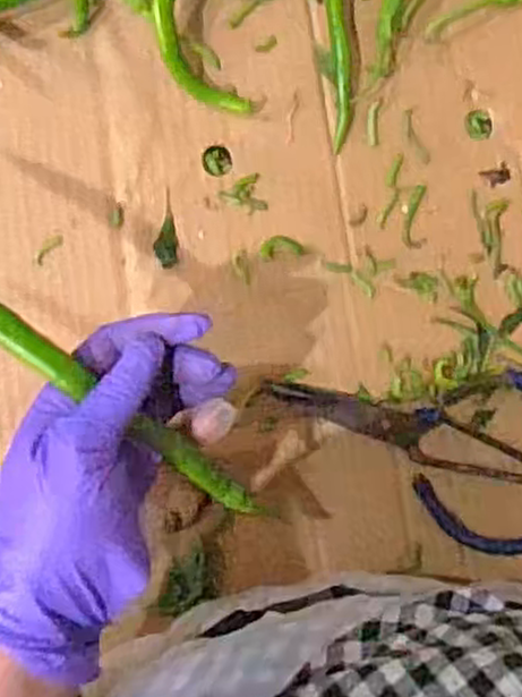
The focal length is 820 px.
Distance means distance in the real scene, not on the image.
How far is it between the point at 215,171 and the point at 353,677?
11.63 inches

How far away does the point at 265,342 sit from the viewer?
19.05 inches

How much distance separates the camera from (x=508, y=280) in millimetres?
491

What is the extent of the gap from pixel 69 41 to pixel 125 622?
34.1 centimetres

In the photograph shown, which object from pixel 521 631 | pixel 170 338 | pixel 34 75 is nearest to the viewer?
pixel 521 631

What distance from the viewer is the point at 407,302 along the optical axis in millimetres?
488

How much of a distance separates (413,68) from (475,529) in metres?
0.277

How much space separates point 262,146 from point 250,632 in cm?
26.8

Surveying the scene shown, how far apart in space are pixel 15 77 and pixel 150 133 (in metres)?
0.087

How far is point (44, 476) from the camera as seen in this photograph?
0.334 metres

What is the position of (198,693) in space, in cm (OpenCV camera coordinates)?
(-2.4, 13.4, 34.6)

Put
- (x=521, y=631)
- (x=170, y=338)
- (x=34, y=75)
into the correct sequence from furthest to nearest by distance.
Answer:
1. (x=34, y=75)
2. (x=170, y=338)
3. (x=521, y=631)

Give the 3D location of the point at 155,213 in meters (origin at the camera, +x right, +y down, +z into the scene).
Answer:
(-0.063, -0.081, 0.484)

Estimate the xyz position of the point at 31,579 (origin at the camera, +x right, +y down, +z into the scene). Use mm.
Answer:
(-88, 87, 332)

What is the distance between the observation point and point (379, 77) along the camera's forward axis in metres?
0.485

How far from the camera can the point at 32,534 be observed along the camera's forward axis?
13.08 inches

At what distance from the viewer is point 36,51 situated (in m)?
0.480

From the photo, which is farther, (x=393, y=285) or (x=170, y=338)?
(x=393, y=285)

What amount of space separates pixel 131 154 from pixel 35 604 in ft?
0.861

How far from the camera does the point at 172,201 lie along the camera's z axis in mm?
484

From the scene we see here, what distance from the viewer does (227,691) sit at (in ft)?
1.120

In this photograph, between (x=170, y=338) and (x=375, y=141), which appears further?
(x=375, y=141)
